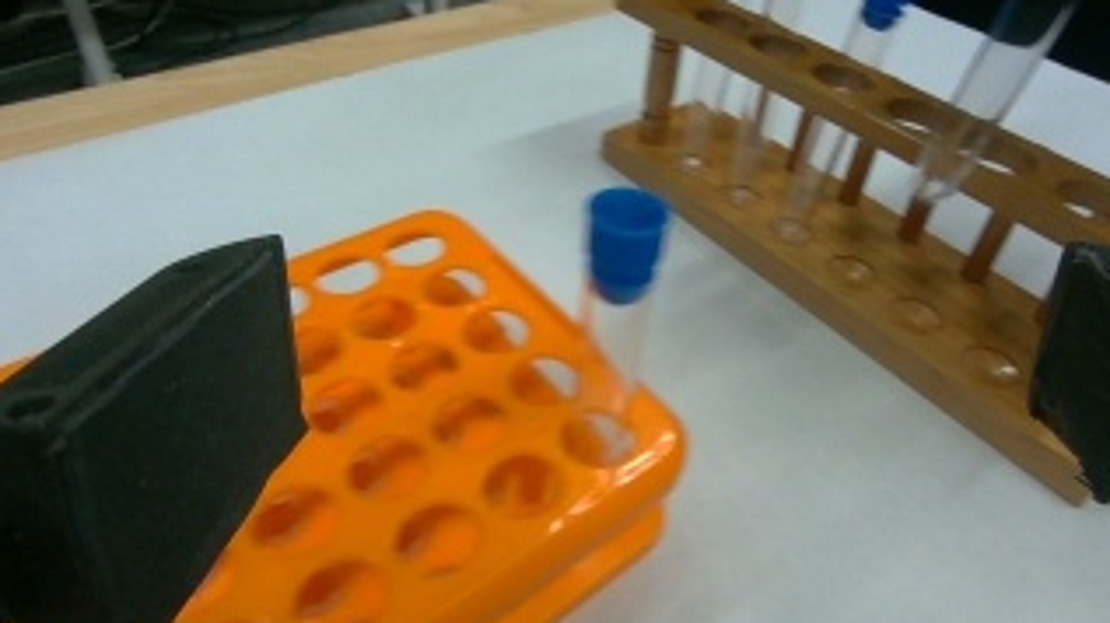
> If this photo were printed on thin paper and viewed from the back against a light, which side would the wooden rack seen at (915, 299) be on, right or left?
Left.
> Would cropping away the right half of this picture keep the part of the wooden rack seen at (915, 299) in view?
No.
